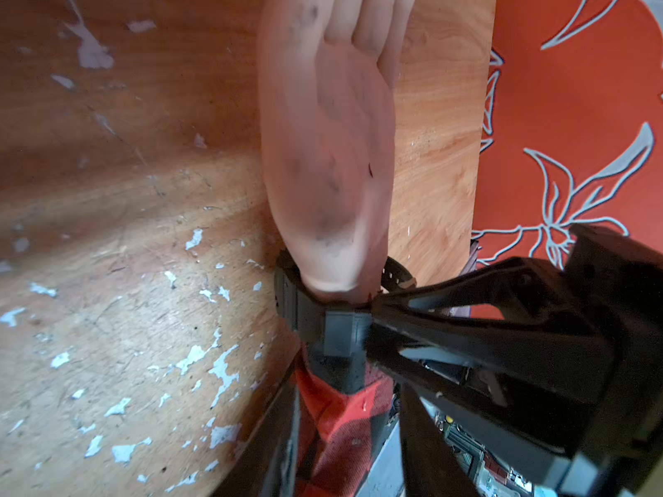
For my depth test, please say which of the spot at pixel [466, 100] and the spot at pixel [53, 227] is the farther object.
spot at pixel [466, 100]
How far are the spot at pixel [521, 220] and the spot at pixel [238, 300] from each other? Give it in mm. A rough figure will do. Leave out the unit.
625
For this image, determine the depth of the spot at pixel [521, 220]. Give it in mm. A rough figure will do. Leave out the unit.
577
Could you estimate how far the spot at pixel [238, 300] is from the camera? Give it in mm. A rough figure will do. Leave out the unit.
171
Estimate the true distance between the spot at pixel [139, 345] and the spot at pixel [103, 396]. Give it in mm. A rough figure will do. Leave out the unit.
22
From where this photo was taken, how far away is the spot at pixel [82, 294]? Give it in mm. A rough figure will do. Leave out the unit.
116
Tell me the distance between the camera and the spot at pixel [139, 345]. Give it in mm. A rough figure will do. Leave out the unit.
135
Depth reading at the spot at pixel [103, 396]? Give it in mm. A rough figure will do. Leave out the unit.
129
